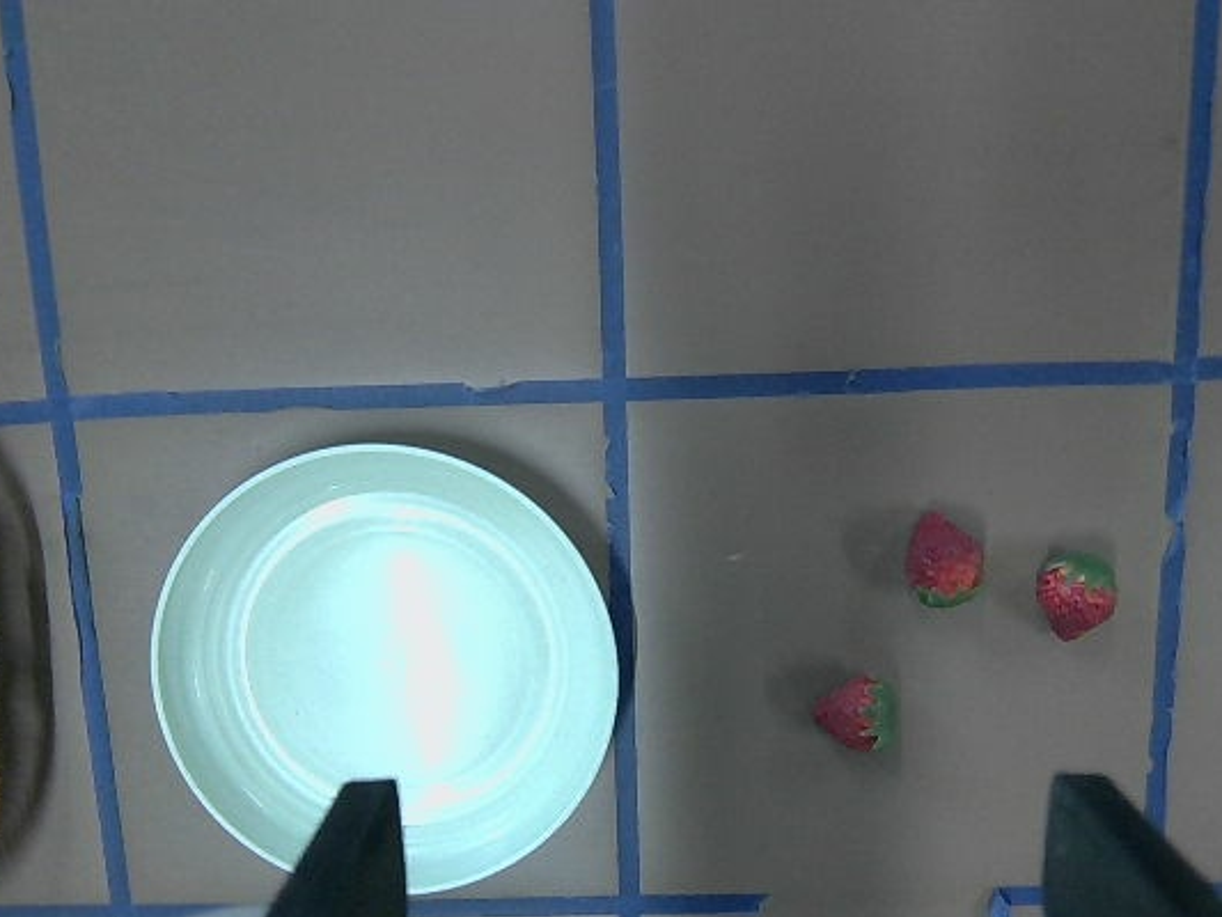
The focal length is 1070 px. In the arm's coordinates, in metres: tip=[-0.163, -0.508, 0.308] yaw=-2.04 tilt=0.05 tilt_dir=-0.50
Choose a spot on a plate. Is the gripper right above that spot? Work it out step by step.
Plate: at (379, 613)
Where the gripper would land: (687, 526)
Gap right in the image: about -0.134 m
Gap up in the image: about -0.035 m
Image right, in the arm's axes = (cos(yaw), sin(yaw)) = (cos(-2.04), sin(-2.04)) = (-0.452, -0.892)
Image up, in the arm's axes = (-sin(yaw), cos(yaw)) = (0.892, -0.452)
Move = gap right * image right + gap up * image up = -0.134 * (-0.452, -0.892) + (-0.035) * (0.892, -0.452) = (0.029, 0.135) m
New position = tip + move = (-0.163, -0.508) + (0.029, 0.135) = (-0.134, -0.373) m
Length of the move = sqrt(0.029^2 + 0.135^2) = 0.138 m
Lined up (within 0.02 m)? 0.138 >= 0.02, so no
